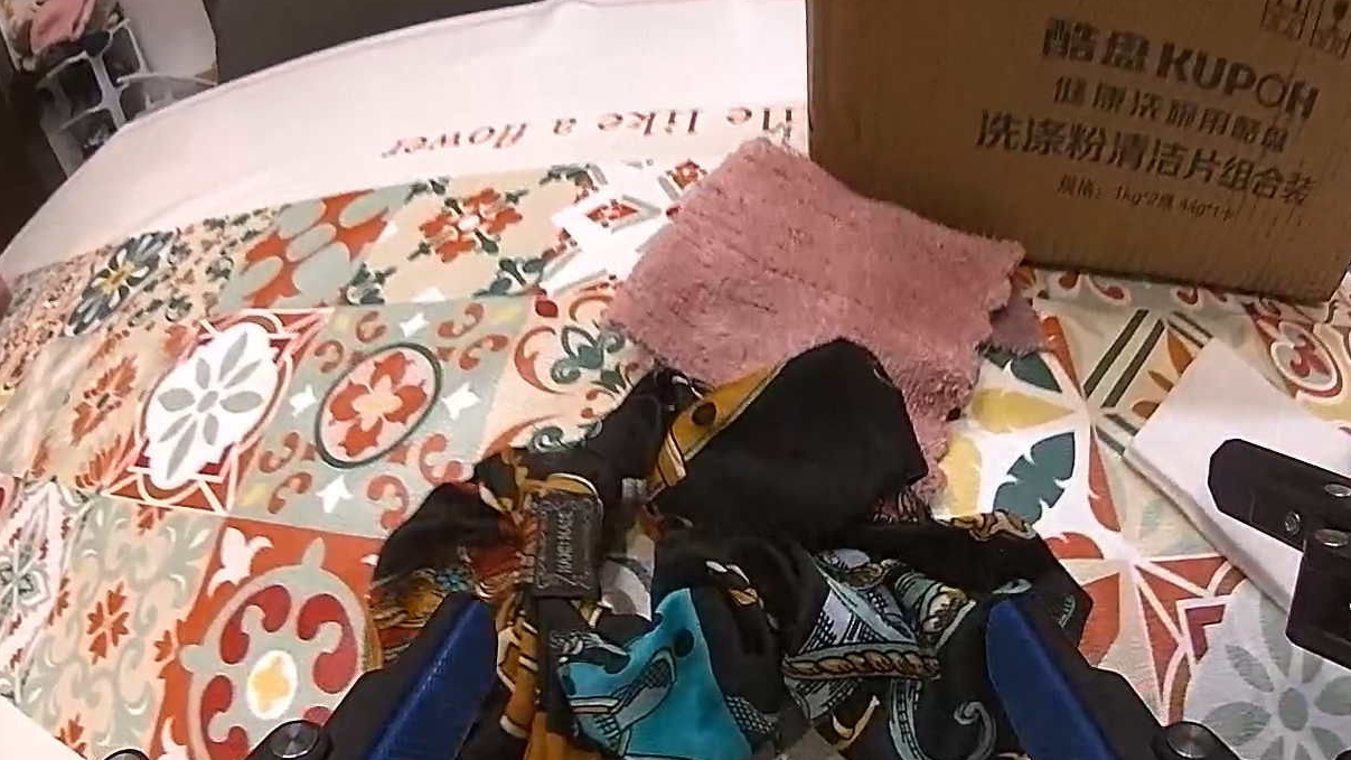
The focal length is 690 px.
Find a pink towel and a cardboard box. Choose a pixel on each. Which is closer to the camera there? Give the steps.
Pink towel: pixel (777, 261), depth ~ 19.0 cm
Cardboard box: pixel (1125, 64), depth ~ 16.0 cm
Compare the depths: 16.0 < 19.0
Answer: cardboard box
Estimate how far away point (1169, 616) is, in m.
0.147
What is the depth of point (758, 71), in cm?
35.1
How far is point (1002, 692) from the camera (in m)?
0.102
